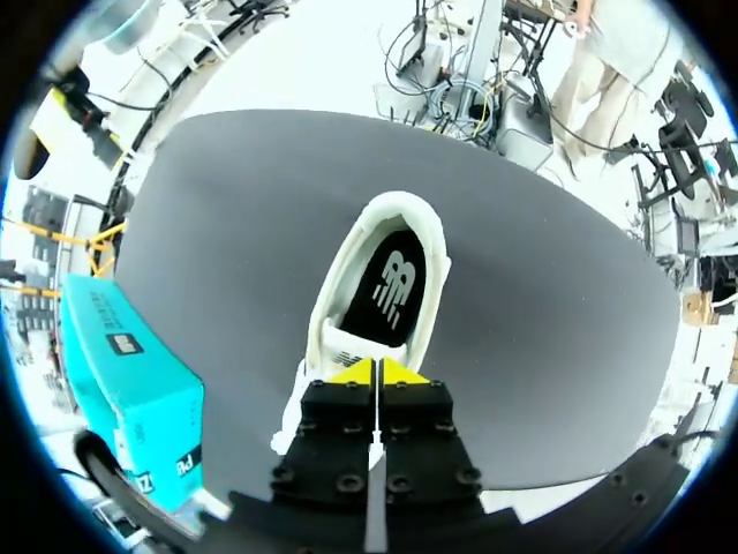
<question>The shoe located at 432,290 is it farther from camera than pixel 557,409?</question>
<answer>no</answer>
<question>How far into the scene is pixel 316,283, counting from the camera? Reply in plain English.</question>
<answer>Pixel 316,283 has a depth from the camera of 24.8 cm.</answer>
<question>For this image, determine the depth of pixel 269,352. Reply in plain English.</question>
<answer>Along the camera's viewing axis, pixel 269,352 is 24.5 cm out.</answer>
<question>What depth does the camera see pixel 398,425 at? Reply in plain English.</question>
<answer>Pixel 398,425 lies at roughly 7.0 cm from the camera.</answer>
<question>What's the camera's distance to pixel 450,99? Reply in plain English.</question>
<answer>Looking through the camera, pixel 450,99 is about 84.9 cm away.</answer>
